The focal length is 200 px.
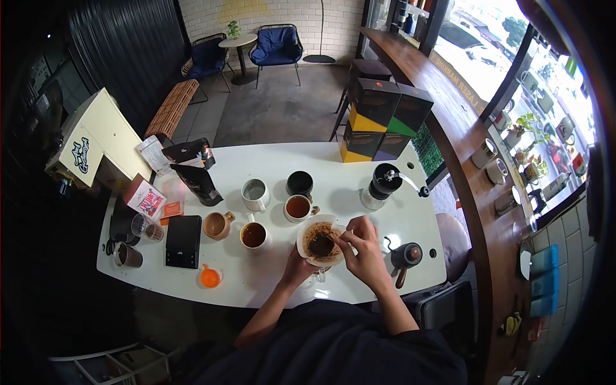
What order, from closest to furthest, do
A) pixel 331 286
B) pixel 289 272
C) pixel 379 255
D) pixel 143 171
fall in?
pixel 379 255 < pixel 289 272 < pixel 331 286 < pixel 143 171

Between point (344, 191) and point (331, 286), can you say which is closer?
point (331, 286)

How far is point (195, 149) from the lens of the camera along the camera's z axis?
0.633 m

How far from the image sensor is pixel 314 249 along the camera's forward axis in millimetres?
452

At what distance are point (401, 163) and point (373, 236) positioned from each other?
530 millimetres

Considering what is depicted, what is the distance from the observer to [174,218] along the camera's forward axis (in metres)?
0.595

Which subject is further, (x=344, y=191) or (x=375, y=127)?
(x=344, y=191)

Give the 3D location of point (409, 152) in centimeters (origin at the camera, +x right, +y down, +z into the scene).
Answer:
(45.6, -16.5, 73.4)

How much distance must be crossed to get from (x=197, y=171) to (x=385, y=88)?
0.578 meters

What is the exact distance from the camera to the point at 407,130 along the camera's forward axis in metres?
0.568

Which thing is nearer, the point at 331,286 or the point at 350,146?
the point at 331,286

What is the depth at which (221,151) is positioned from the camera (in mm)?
740

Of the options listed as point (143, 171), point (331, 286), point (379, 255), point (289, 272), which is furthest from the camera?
point (143, 171)

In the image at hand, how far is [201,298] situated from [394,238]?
662 millimetres

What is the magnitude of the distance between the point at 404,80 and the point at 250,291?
3.964ft

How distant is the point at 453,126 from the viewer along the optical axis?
63.8 cm

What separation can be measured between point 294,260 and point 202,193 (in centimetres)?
35.7

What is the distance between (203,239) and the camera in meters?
0.592

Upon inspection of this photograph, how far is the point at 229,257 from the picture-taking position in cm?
57.1

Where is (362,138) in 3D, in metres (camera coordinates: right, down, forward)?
(0.199, -0.174, 0.607)

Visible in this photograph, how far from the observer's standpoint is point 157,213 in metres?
0.618

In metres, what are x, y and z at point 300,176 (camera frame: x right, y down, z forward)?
(-0.003, -0.048, 0.633)

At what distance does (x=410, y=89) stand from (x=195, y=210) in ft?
2.700
